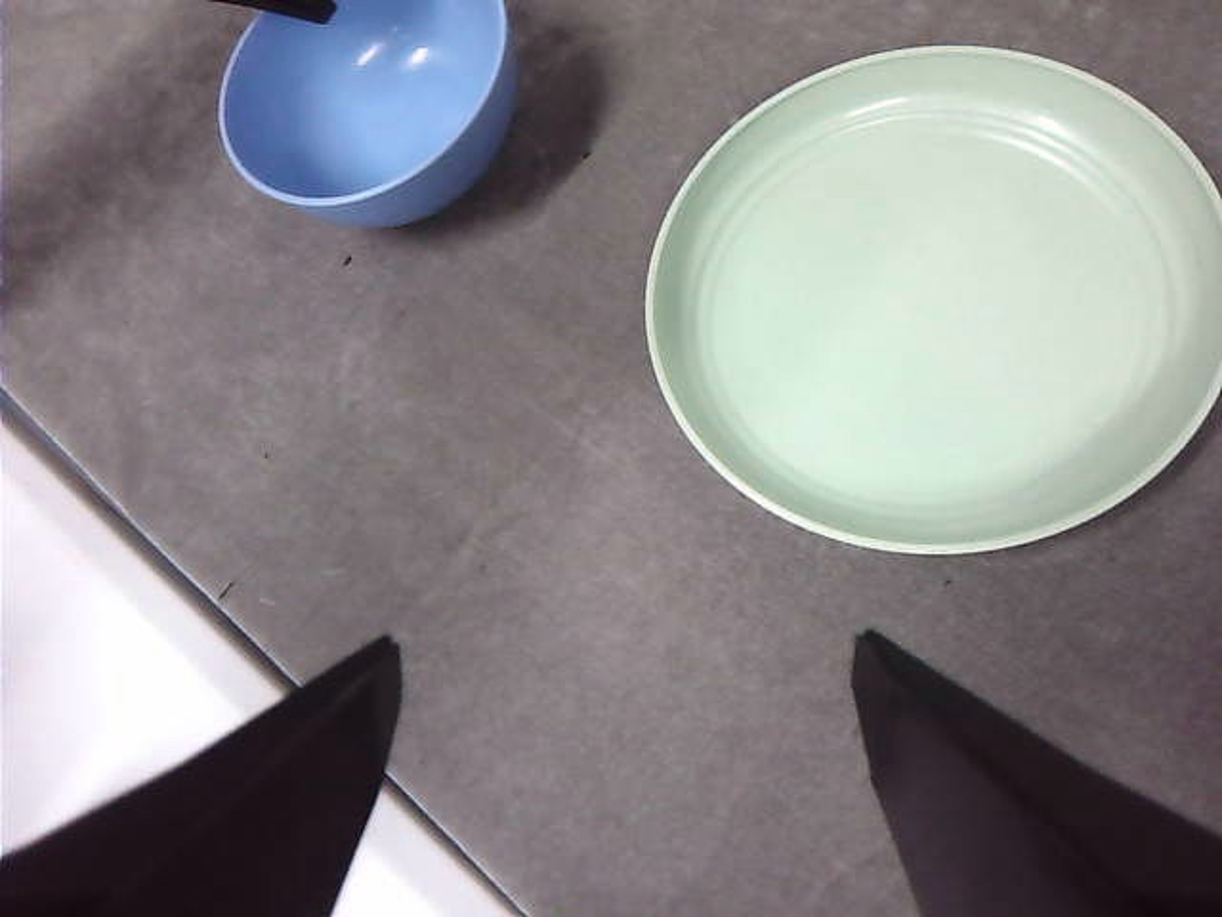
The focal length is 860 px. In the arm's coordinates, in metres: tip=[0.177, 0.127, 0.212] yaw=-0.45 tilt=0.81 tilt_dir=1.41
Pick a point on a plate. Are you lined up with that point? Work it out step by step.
Plate: at (936, 285)
Going straight down, the gripper lands at: (781, 752)
Gap right in the image ≈ 0.069 m
Gap up in the image ≈ 0.169 m
Image right, in the arm's axes = (cos(yaw), sin(yaw)) = (cos(-0.45), sin(-0.45)) = (0.900, -0.435)
Image up, in the arm's axes = (-sin(yaw), cos(yaw)) = (0.435, 0.900)
Move = gap right · image right + gap up · image up = 0.069 · (0.900, -0.435) + 0.169 · (0.435, 0.900) = (0.136, 0.122) m
Goal = tip + move = (0.177, 0.127) + (0.136, 0.122) = (0.313, 0.249) m
Length of the move = √(0.136² + 0.122²) = 0.183 m
Lined up (within 0.02 m)? 0.183 ≥ 0.02, so no
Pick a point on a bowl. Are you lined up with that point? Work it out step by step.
Bowl: at (363, 107)
Going straight down, the gripper lands at: (781, 752)
Gap right in the image ≈ -0.183 m
Gap up in the image ≈ 0.298 m
Image right, in the arm's axes = (cos(yaw), sin(yaw)) = (cos(-0.45), sin(-0.45)) = (0.900, -0.435)
Image up, in the arm's axes = (-sin(yaw), cos(yaw)) = (0.435, 0.900)
Move = gap right · image right + gap up · image up = -0.183 · (0.900, -0.435) + 0.298 · (0.435, 0.900) = (-0.035, 0.348) m
Goal = tip + move = (0.177, 0.127) + (-0.035, 0.348) = (0.142, 0.475) m
Length of the move = √((-0.035)² + 0.348²) = 0.350 m
Lined up (within 0.02 m)? 0.350 ≥ 0.02, so no
